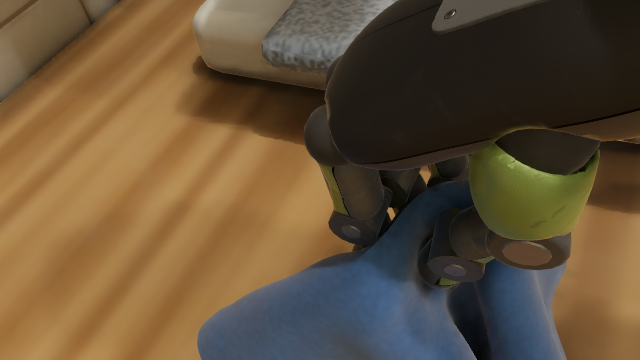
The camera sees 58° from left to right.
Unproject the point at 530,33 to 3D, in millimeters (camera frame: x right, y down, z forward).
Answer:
(43, -30, 118)

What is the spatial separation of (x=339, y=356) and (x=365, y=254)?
0.151 ft

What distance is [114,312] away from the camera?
0.334 m

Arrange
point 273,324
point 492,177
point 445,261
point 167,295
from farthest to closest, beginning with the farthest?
point 167,295 → point 273,324 → point 445,261 → point 492,177

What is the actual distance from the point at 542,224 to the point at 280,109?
31.8 cm

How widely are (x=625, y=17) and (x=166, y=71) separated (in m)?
0.436

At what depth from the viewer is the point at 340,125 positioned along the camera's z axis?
15.3cm

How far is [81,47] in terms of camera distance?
0.543 metres

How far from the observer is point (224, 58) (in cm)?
45.0

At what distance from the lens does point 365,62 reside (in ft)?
0.501

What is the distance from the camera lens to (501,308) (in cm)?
20.4

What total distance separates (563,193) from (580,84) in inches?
1.16

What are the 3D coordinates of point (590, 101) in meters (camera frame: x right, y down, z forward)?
(0.053, -0.015, 0.113)

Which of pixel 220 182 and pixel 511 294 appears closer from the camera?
pixel 511 294

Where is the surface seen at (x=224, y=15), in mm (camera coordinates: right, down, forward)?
(-71, -123, 433)

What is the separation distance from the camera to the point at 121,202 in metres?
0.395

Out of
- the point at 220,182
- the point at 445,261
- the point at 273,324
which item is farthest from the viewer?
the point at 220,182

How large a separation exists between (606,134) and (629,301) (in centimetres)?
21.4

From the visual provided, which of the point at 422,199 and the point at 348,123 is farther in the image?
the point at 422,199

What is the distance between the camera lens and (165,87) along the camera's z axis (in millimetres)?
480

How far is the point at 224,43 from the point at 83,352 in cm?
23.8

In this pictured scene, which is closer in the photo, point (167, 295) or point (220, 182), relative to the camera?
point (167, 295)

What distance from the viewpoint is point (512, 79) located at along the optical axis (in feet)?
0.394
